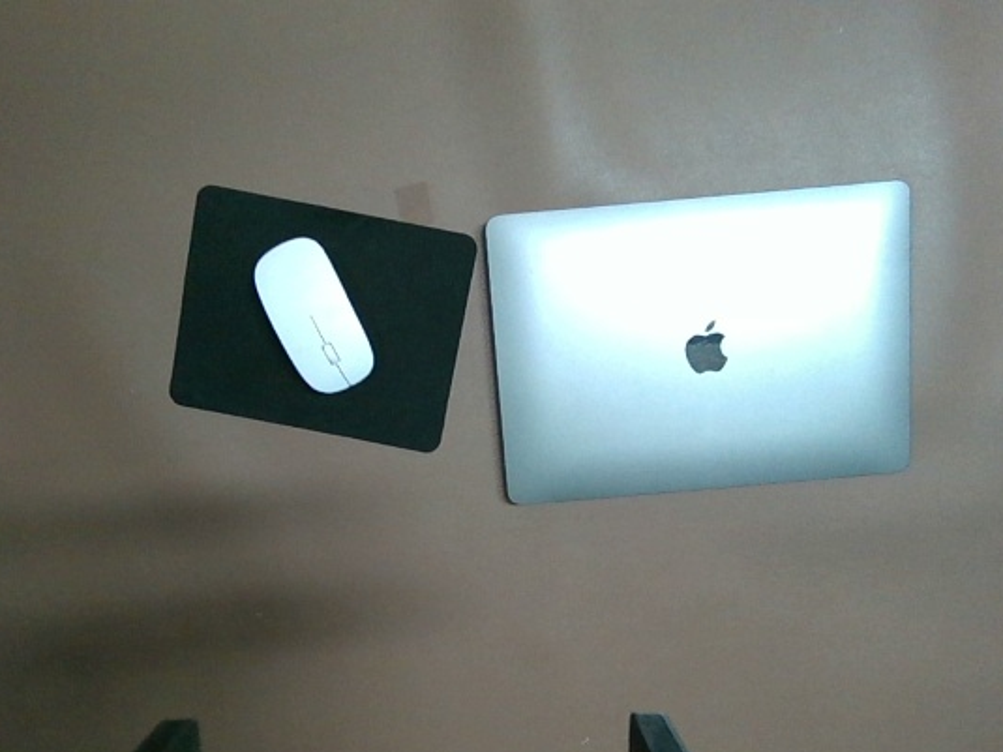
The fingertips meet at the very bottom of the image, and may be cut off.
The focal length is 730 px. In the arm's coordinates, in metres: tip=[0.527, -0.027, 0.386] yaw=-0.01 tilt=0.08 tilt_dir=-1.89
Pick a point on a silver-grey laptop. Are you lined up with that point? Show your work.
Silver-grey laptop: pixel (715, 342)
Where the gripper would land: (464, 455)
Gap right in the picture ≈ 0.184 m
Gap up in the picture ≈ 0.082 m
Picture right, in the arm's axes = (cos(yaw), sin(yaw)) = (cos(-0.01), sin(-0.01)) = (1.000, -0.010)
Picture up, in the arm's axes = (-sin(yaw), cos(yaw)) = (0.010, 1.000)
Move = gap right × picture right + gap up × picture up = 0.184 × (1.000, -0.010) + 0.082 × (0.010, 1.000) = (0.185, 0.080) m
New position = tip + move = (0.527, -0.027) + (0.185, 0.080) = (0.712, 0.053) m
Length of the move = √(0.185² + 0.080²) = 0.202 m
Lined up (within 0.02 m)? 0.202 ≥ 0.02, so no
